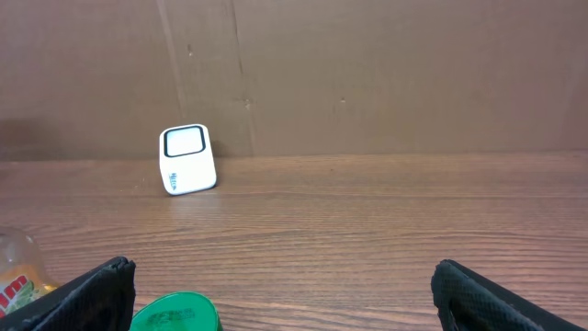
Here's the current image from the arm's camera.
<question>Sideways direction to move the gripper toward the bottle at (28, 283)?</question>
<answer>left</answer>
<question>Seen in this image, does the green lid lie right or left of the gripper?</question>
<answer>left</answer>
